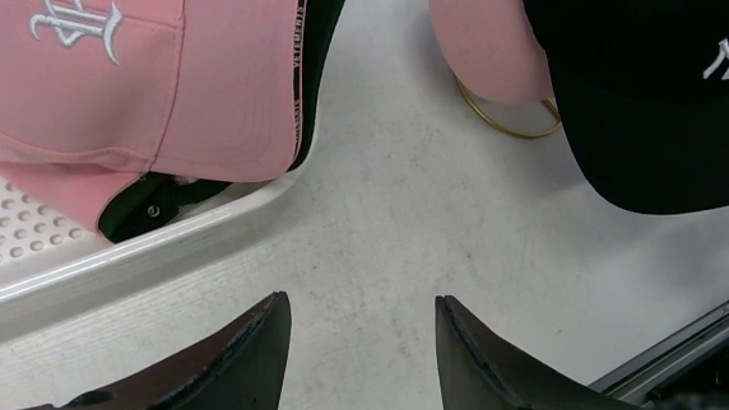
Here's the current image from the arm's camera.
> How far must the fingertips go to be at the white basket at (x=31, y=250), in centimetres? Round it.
about 29 centimetres
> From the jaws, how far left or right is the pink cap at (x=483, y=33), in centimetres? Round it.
right: 8 centimetres
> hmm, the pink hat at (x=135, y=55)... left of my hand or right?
left
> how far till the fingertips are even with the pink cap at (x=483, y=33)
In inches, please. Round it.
about 11 inches
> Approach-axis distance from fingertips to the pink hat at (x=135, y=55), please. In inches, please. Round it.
about 6 inches
